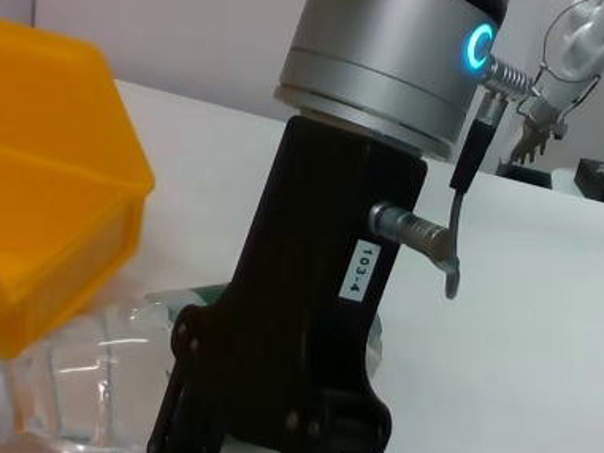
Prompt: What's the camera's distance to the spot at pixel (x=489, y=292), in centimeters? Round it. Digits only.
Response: 58

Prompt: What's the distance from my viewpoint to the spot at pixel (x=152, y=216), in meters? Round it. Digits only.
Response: 0.59

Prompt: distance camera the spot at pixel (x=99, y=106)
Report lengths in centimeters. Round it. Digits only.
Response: 47

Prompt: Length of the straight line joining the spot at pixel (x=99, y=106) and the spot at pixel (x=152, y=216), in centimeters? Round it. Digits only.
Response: 13

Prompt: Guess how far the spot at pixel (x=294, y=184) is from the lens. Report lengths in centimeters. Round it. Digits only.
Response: 26

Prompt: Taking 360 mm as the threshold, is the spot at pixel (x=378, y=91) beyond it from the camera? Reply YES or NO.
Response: NO

